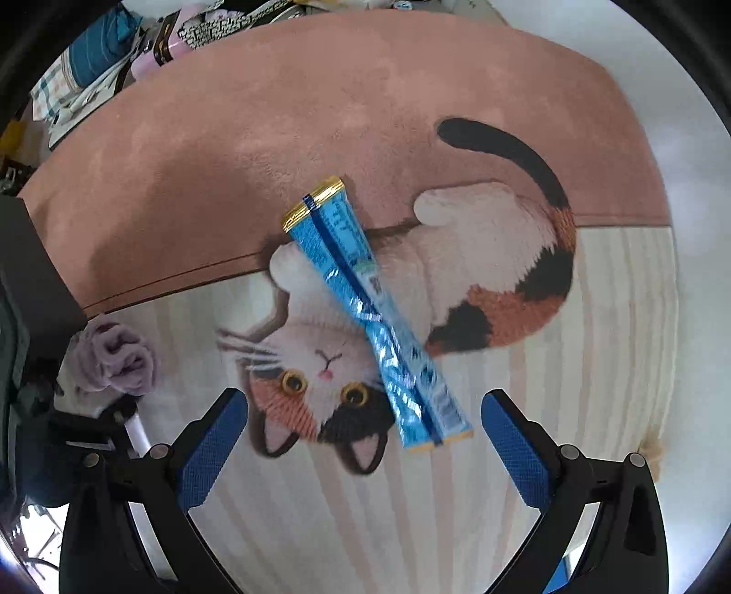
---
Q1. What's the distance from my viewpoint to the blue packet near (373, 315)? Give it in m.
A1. roughly 0.165 meters

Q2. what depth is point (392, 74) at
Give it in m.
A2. roughly 0.168 meters

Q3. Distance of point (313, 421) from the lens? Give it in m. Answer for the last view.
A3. roughly 0.184 meters

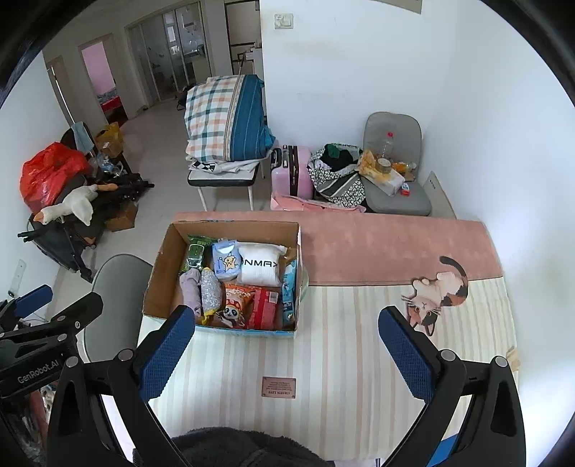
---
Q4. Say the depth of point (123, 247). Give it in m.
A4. roughly 1.471 meters

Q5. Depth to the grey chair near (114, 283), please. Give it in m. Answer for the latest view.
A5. roughly 0.457 meters

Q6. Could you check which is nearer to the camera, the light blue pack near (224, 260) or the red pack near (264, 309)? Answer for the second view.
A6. the red pack

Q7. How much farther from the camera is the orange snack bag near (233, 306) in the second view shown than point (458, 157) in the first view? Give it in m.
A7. 0.295 meters

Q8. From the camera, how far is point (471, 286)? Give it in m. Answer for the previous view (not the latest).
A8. roughly 0.182 meters

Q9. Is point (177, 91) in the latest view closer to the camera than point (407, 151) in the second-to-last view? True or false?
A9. false

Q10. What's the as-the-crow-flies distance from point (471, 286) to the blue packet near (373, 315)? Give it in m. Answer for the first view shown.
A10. roughly 0.073 meters

